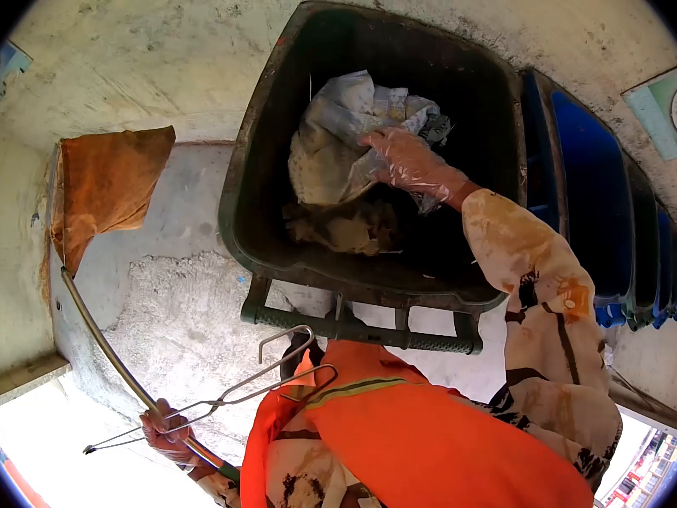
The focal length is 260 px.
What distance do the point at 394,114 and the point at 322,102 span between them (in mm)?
204

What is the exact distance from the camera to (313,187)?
64.0cm

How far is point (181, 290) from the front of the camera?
1.354 m

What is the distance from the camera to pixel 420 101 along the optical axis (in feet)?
2.126

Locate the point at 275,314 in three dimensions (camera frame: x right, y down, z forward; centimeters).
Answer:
(-9.1, 8.7, 36.3)

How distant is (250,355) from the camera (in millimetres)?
1375

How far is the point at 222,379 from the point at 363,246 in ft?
4.069

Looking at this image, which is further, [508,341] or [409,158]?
[409,158]

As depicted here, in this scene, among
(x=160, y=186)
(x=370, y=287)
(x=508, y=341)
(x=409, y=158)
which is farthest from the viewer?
(x=160, y=186)

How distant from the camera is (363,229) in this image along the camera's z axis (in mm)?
827

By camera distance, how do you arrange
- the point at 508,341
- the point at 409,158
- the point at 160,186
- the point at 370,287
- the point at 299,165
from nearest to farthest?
1. the point at 508,341
2. the point at 409,158
3. the point at 370,287
4. the point at 299,165
5. the point at 160,186

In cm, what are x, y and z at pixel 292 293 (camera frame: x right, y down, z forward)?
(-25.7, 22.1, 143.0)

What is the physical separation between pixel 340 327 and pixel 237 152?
32.1 cm

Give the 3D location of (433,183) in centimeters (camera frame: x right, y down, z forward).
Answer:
(13.0, -9.7, 33.1)

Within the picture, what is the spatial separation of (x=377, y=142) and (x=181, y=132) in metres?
1.319

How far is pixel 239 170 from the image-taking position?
38.2 centimetres

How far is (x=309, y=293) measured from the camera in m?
1.422

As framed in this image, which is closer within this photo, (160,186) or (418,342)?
(418,342)

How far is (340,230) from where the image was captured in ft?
2.606

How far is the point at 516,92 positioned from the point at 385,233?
2.151ft

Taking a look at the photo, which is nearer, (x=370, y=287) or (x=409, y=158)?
(x=409, y=158)

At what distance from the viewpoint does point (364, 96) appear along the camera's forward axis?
60.3 centimetres

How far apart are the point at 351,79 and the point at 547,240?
0.621 m
